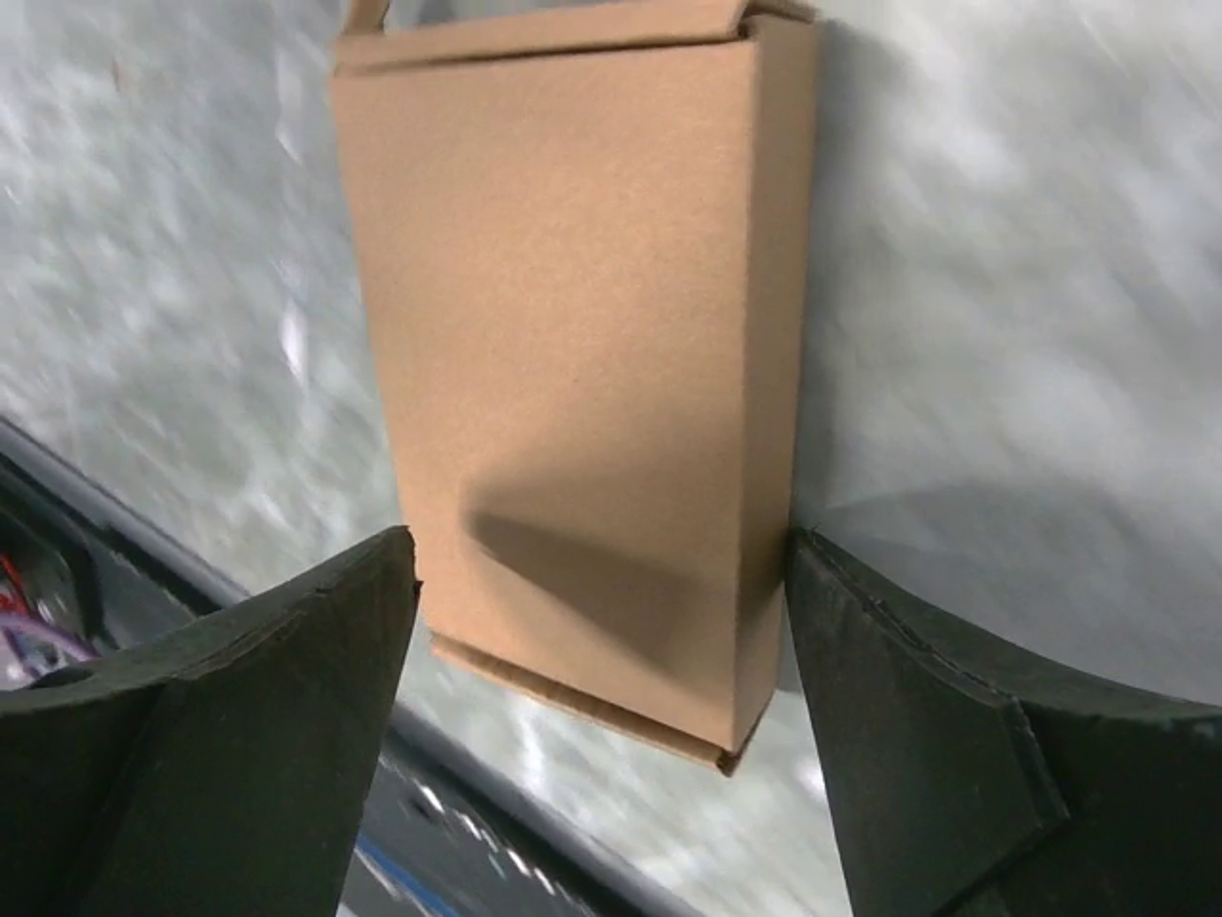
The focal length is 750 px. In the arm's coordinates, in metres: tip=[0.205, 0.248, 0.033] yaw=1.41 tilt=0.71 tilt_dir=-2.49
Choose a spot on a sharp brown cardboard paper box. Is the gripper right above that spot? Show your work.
Sharp brown cardboard paper box: at (579, 180)
Spot straight below the gripper: (597, 547)
Offset right in the image ≈ 0.005 m, ignoring height (the point only appears left of the landing spot because of the viewpoint)
Offset up in the image ≈ 0.070 m
Image right, in the arm's axes = (cos(yaw), sin(yaw)) = (cos(1.41), sin(1.41)) = (0.160, 0.987)
Image up, in the arm's axes = (-sin(yaw), cos(yaw)) = (-0.987, 0.160)
Move = offset right × image right + offset up × image up = 0.005 × (0.160, 0.987) + 0.070 × (-0.987, 0.160) = (-0.068, 0.016) m
Goal = tip + move = (0.205, 0.248) + (-0.068, 0.016) = (0.137, 0.264) m
Distance to move = √((-0.068)² + 0.016²) = 0.070 m
Lined up (within 0.02 m)? 0.070 ≥ 0.02, so no
